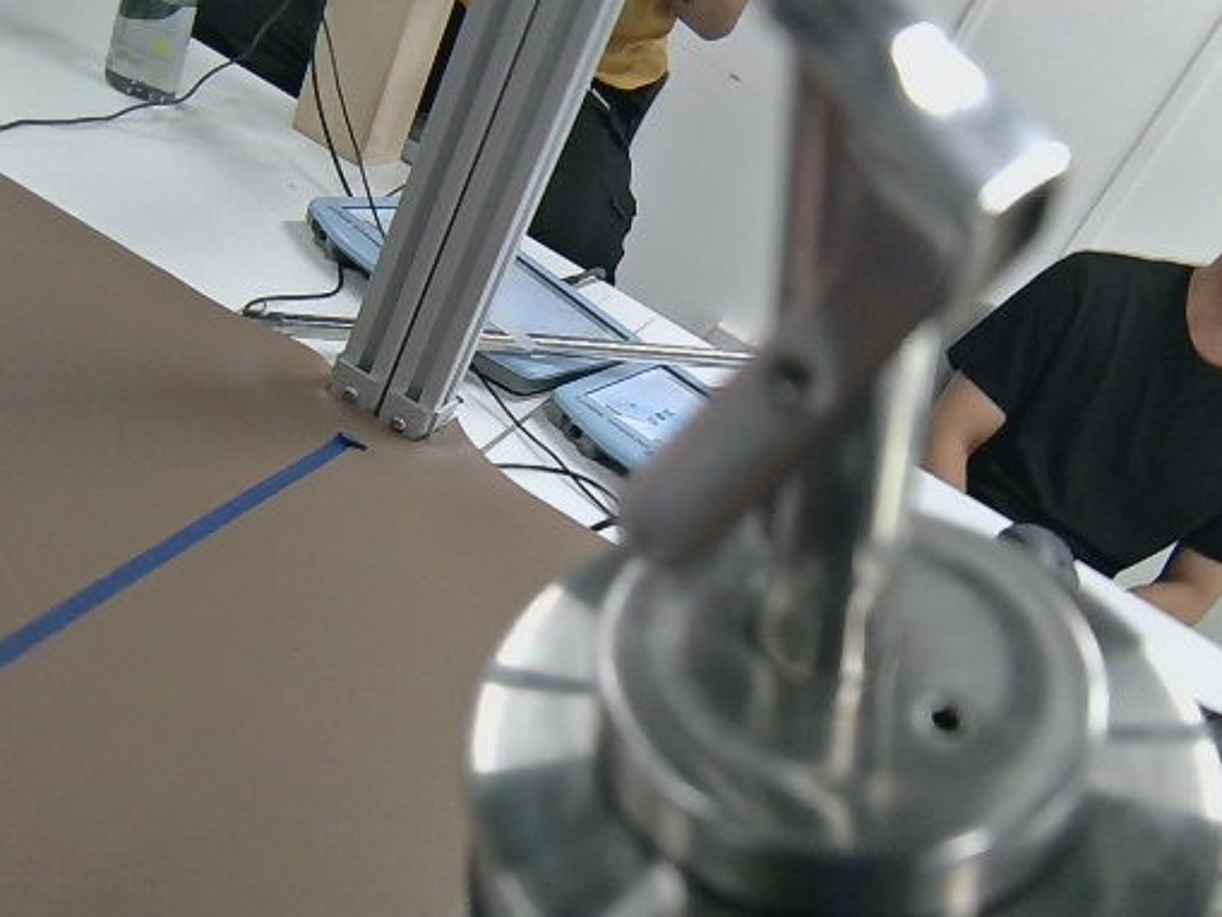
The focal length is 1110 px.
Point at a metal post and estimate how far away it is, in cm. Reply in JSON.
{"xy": [488, 198], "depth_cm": 57.1}
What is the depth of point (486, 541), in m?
0.602
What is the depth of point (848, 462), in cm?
13.1
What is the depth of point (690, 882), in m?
0.139
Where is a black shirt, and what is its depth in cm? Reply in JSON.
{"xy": [1143, 435], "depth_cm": 148.6}
